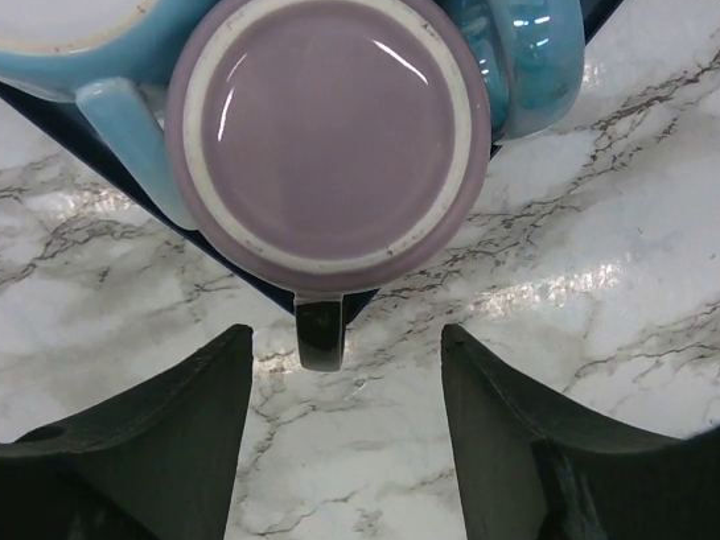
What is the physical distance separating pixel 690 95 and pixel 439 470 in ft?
0.648

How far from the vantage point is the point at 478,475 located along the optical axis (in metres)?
0.100

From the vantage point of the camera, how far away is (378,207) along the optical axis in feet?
0.425

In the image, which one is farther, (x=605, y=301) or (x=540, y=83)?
(x=605, y=301)

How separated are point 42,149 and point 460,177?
178mm

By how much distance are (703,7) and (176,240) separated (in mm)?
235

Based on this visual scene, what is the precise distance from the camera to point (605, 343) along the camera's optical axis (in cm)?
23.2

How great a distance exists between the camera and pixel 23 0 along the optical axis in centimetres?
11.5

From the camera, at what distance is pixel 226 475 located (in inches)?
4.77

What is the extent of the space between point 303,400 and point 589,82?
18.3 centimetres

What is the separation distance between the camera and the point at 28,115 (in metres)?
0.200

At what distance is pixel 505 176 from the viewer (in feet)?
0.711

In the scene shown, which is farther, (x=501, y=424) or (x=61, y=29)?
(x=61, y=29)

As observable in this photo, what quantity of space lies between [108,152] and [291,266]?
4.82 inches

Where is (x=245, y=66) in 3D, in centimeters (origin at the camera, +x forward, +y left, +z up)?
(12.4, 2.7, 4.9)

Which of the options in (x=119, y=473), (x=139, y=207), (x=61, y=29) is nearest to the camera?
(x=119, y=473)

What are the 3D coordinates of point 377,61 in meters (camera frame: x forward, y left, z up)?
(0.124, -0.004, 0.050)

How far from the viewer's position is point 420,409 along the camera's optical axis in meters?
0.238

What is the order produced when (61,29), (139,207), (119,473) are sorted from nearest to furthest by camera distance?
(119,473), (61,29), (139,207)

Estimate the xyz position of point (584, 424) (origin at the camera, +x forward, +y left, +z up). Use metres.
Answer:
(0.078, -0.034, -0.023)

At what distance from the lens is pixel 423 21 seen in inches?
4.80

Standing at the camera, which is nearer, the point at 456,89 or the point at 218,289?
the point at 456,89

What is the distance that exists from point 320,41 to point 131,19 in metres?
0.043
